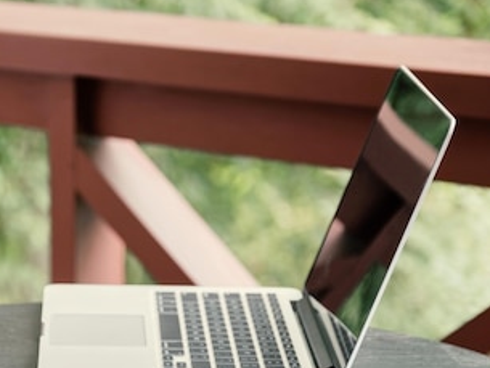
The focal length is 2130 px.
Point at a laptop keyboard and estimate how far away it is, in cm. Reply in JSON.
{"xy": [224, 335], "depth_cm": 151.4}
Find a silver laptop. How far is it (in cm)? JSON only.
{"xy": [259, 315], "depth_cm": 156.3}
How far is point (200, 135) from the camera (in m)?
1.976
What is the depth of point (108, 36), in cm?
198.9
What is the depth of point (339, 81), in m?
1.838
